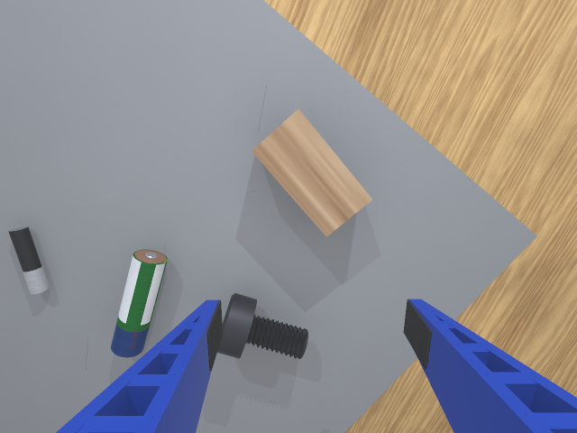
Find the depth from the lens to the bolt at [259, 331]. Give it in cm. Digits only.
20.9

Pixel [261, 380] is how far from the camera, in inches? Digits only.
9.7

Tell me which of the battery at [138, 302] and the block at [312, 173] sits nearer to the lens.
block

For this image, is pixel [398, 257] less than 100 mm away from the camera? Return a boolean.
False

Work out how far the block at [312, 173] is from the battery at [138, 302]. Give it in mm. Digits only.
136

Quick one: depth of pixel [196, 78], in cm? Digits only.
19.6

